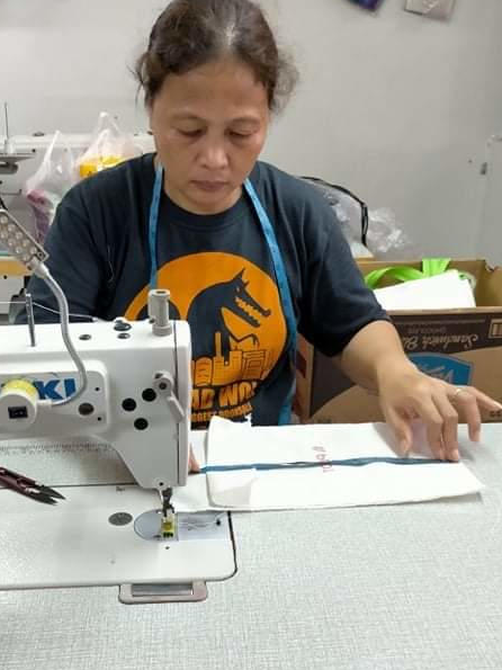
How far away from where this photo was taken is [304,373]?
7.94ft

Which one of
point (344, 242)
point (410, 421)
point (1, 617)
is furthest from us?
point (344, 242)

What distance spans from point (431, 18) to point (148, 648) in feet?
10.2

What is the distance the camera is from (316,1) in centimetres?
323

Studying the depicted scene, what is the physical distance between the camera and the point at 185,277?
1.37m

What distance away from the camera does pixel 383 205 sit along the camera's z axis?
11.7 ft

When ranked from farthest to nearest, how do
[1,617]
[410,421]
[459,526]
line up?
[410,421] → [459,526] → [1,617]

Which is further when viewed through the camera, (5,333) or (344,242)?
(344,242)

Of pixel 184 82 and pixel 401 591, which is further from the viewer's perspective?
pixel 184 82

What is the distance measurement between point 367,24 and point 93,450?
2.65m

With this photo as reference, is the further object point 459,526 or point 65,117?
point 65,117

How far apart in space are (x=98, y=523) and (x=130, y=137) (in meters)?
1.86

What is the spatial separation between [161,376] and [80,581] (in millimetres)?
252

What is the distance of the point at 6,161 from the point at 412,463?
160 cm

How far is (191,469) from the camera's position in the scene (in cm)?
110

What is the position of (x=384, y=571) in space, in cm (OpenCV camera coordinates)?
(15, 27, 90)

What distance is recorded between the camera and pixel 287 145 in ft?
11.3

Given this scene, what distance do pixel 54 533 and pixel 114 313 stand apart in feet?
1.77

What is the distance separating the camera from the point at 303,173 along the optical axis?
3505 mm

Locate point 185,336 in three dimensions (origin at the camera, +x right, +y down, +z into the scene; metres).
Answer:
(-0.08, 0.00, 0.89)

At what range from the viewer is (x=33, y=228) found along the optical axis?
236cm

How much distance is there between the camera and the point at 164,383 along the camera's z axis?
2.86ft

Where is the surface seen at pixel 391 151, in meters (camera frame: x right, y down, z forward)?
(0.60, -0.79, 3.48)
